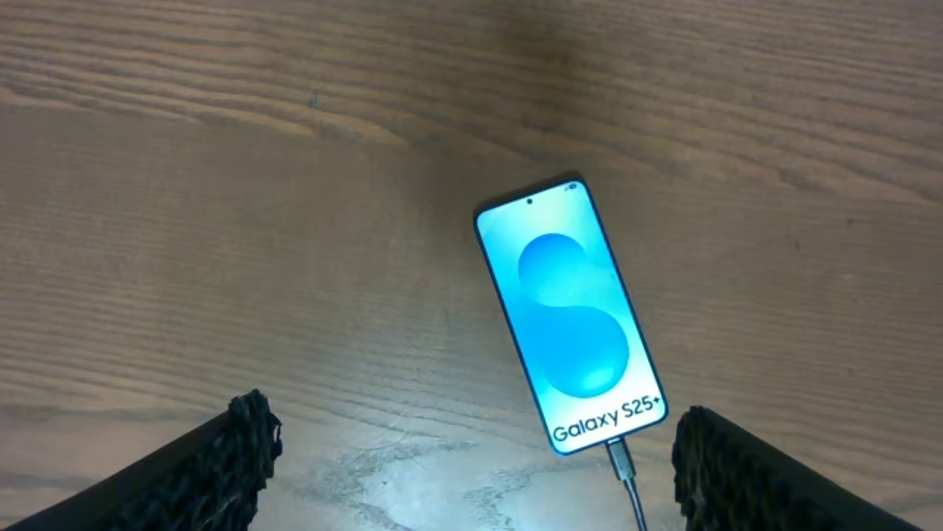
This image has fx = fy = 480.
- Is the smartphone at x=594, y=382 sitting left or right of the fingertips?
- right
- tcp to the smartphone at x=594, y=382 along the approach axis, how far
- 6.1 in
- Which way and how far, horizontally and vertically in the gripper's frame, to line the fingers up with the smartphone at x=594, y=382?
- 2.8 in right, 4.6 in down
